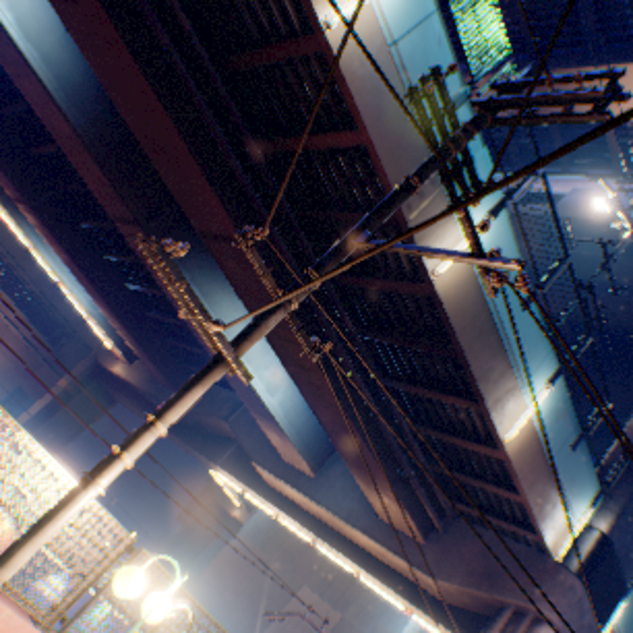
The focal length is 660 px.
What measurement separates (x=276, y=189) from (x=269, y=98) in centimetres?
190

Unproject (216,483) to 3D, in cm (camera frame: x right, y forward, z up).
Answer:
(-733, 4792, -1207)

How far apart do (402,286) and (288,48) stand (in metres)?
5.25

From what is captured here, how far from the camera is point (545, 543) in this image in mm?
17844

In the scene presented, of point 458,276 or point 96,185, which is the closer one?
point 458,276

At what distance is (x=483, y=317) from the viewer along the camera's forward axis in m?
14.3

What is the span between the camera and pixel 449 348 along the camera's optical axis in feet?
47.1

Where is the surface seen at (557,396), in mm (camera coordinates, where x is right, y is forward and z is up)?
(6040, 16699, -1999)

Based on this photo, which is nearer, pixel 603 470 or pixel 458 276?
pixel 458 276

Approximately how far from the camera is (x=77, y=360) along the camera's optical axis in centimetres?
5139

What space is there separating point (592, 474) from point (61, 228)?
2233 centimetres

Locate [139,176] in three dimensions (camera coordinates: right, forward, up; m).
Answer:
(-4.87, 18.12, 3.83)

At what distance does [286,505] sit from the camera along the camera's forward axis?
25764 mm

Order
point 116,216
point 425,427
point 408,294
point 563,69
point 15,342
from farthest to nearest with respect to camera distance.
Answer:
point 15,342
point 563,69
point 116,216
point 425,427
point 408,294

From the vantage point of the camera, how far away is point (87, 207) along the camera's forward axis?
2738 centimetres

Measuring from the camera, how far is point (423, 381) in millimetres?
16618

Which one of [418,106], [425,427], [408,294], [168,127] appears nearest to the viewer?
[418,106]

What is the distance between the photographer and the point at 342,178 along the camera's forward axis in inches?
521

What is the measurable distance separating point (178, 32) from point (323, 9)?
3.53 metres

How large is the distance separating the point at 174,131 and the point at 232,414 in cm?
1870

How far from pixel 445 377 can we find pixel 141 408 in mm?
23926

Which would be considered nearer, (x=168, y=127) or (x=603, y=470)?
(x=168, y=127)

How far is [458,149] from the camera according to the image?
833 cm
